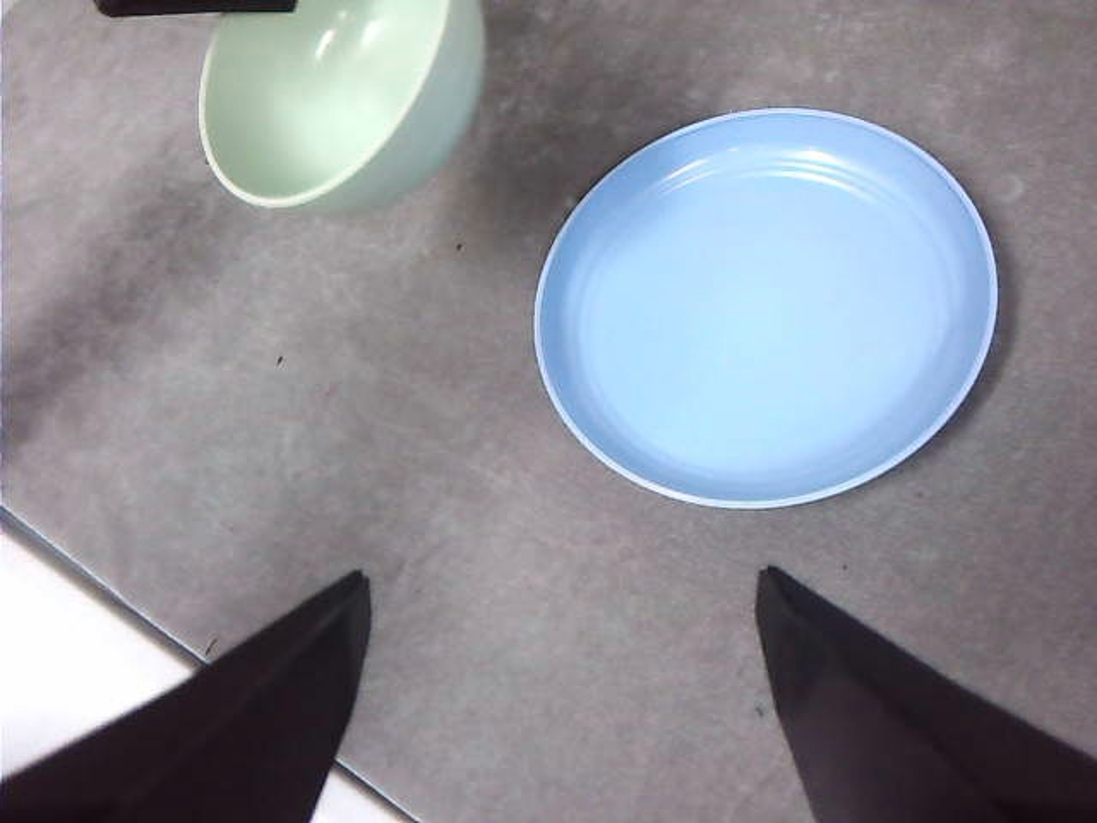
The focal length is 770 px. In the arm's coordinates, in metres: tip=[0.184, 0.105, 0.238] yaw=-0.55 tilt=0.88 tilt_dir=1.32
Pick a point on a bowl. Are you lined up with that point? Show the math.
Bowl: at (335, 103)
Going straight down, the gripper lands at: (743, 716)
Error right in the picture ≈ -0.148 m
Error up in the picture ≈ 0.257 m
Picture right, in the arm's axes = (cos(yaw), sin(yaw)) = (cos(-0.55), sin(-0.55)) = (0.853, -0.523)
Picture up, in the arm's axes = (-sin(yaw), cos(yaw)) = (0.523, 0.853)
Move = error right · picture right + error up · picture up = -0.148 · (0.853, -0.523) + 0.257 · (0.523, 0.853) = (0.008, 0.297) m
Goal = tip + move = (0.184, 0.105) + (0.008, 0.297) = (0.192, 0.402) m
Length of the move = √(0.008² + 0.297²) = 0.297 m
Lined up (within 0.02 m)? 0.297 ≥ 0.02, so no
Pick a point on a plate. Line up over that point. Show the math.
Plate: at (767, 309)
Going straight down, the gripper lands at: (743, 716)
Error right in the picture ≈ 0.029 m
Error up in the picture ≈ 0.176 m
Picture right, in the arm's axes = (cos(yaw), sin(yaw)) = (cos(-0.55), sin(-0.55)) = (0.853, -0.523)
Picture up, in the arm's axes = (-sin(yaw), cos(yaw)) = (0.523, 0.853)
Move = error right · picture right + error up · picture up = 0.029 · (0.853, -0.523) + 0.176 · (0.523, 0.853) = (0.117, 0.135) m
Goal = tip + move = (0.184, 0.105) + (0.117, 0.135) = (0.301, 0.240) m
Length of the move = √(0.117² + 0.135²) = 0.179 m
Lined up before moving (within 0.02 m)? 0.179 ≥ 0.02, so no
